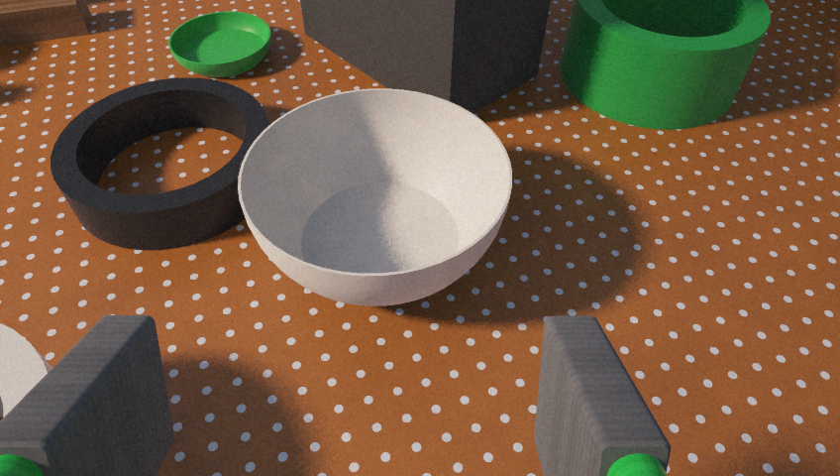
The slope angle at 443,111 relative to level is 86 deg.
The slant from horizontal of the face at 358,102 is 85 deg.
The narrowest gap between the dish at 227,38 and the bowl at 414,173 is 4.2 in.
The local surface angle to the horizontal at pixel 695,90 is 90 deg.
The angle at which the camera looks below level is 49 deg.
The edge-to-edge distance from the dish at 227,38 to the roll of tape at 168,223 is 1.2 in.
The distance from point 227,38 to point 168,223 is 6.7 in.
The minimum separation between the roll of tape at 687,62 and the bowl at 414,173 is 3.9 in.
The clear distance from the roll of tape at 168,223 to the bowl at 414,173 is 0.6 in.
